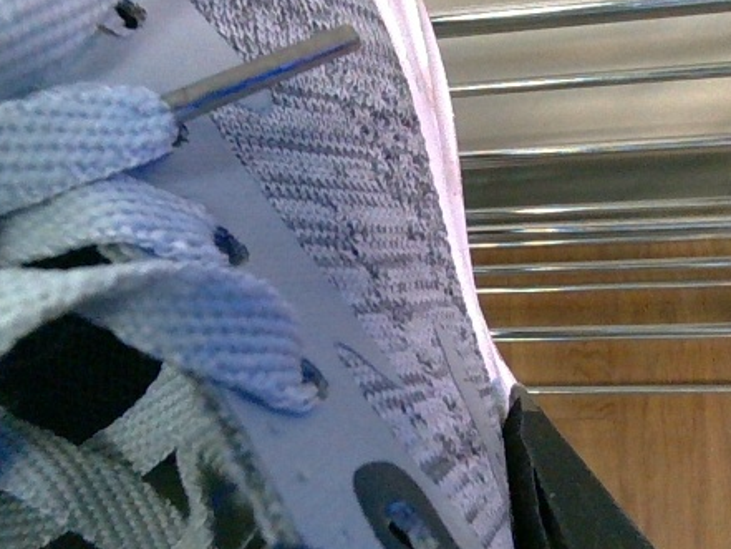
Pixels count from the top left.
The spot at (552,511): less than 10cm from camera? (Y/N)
Y
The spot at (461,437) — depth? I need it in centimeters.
7cm
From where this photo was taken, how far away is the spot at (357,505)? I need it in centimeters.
6cm
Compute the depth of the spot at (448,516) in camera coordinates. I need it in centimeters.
7cm
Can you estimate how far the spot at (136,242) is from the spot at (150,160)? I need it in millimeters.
9mm
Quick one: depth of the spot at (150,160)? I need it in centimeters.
7cm
